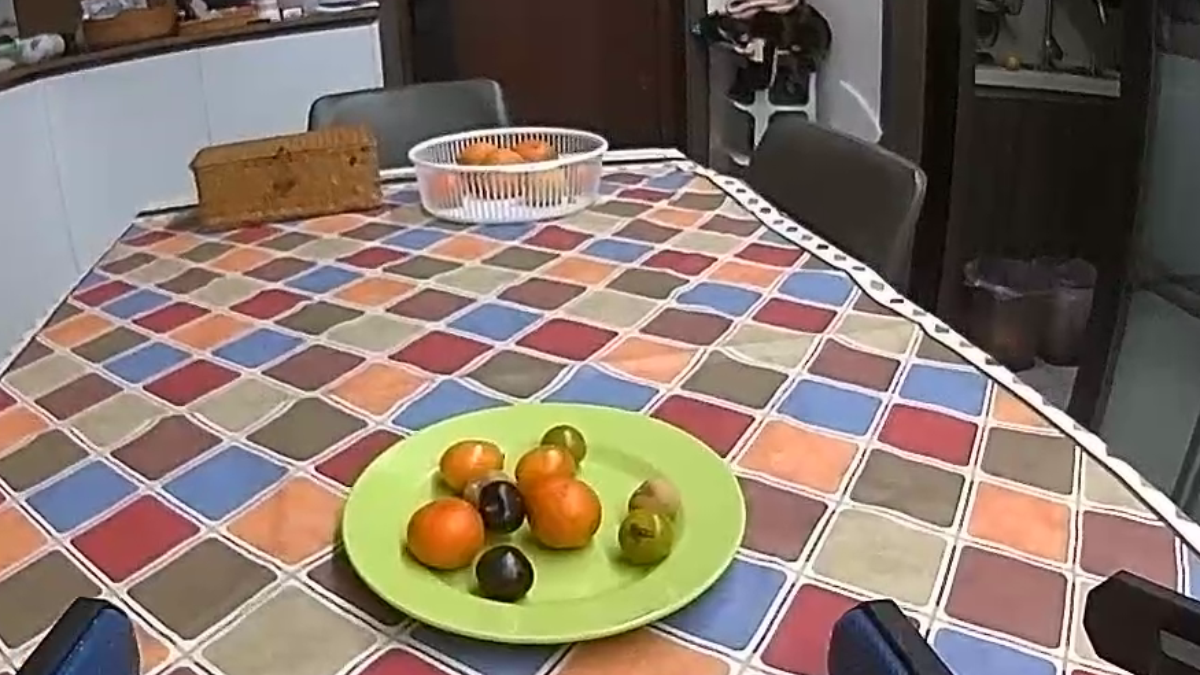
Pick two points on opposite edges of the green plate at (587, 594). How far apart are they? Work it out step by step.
Physical size ~ 21.8 cm
Edge pixels: (342, 524), (744, 524)
Apparent size = 744 - 342 = 402 px
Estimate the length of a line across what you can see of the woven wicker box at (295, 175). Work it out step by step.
Physical size ~ 24.7 cm
Edge pixels: (197, 190), (376, 164)
Apparent size = sqrt((376 - 197)**2 + (190 - 164)**2) = 181 px
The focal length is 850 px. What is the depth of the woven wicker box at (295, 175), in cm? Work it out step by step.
Distance from the camera = focal length * physical size / apparent size = 850 * 24.7 / 181 = 116.0 cm
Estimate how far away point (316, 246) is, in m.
1.002
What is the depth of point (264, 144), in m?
1.140
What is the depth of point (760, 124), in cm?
223.2
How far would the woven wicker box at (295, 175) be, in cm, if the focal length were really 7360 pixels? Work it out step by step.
Distance from the camera = focal length * physical size / apparent size = 7360 * 24.7 / 181 = 1004.4 cm
